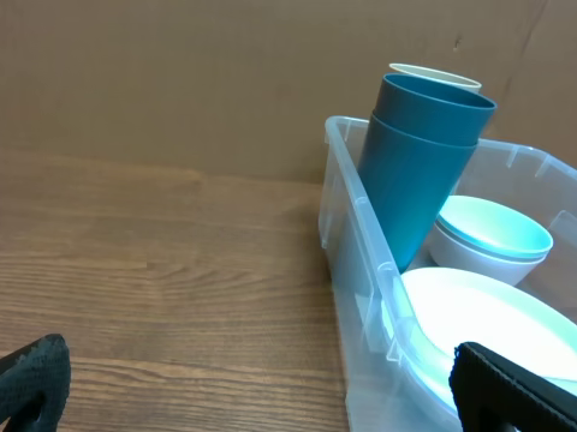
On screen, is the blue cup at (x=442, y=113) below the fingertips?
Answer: No.
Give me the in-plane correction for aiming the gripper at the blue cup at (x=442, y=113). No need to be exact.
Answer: 130 mm to the right / 16 mm up.
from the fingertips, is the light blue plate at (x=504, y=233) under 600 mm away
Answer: Yes.
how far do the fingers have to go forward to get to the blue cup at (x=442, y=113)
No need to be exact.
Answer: 216 mm.
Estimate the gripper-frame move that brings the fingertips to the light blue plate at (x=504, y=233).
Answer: 257 mm to the right / 126 mm down / 295 mm forward.
